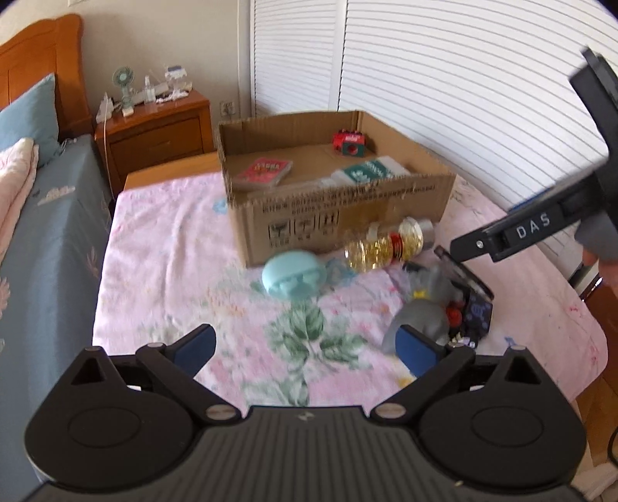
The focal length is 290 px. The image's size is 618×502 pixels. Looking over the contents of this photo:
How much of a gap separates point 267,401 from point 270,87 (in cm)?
118.2

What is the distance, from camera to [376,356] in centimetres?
19.1

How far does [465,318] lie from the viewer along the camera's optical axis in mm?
184

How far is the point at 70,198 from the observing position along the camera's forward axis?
1.603 feet

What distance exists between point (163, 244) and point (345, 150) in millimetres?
267

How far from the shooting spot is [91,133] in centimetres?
80.8

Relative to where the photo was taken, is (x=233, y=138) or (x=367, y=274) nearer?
(x=367, y=274)

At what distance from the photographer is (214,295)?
0.226 m

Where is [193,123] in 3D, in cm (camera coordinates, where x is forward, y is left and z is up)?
(91.7, 40.8, 48.3)

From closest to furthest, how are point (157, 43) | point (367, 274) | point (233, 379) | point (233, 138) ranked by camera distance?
point (233, 379) < point (367, 274) < point (233, 138) < point (157, 43)

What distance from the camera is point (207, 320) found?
0.209 meters

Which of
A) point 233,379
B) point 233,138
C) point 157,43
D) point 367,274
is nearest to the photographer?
point 233,379

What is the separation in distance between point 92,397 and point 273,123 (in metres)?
0.390

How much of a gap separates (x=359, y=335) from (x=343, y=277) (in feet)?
0.192

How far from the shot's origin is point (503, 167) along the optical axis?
0.392 m

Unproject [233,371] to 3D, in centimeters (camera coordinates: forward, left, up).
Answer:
(18.1, 4.8, -8.2)

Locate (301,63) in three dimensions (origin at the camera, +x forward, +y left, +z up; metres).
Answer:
(0.786, 0.007, 0.629)

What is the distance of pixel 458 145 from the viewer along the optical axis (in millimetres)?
462

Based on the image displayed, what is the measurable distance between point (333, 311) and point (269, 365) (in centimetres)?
6.7

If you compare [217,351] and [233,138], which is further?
[233,138]

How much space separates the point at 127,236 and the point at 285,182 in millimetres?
195

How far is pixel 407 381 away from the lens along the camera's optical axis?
17.5cm
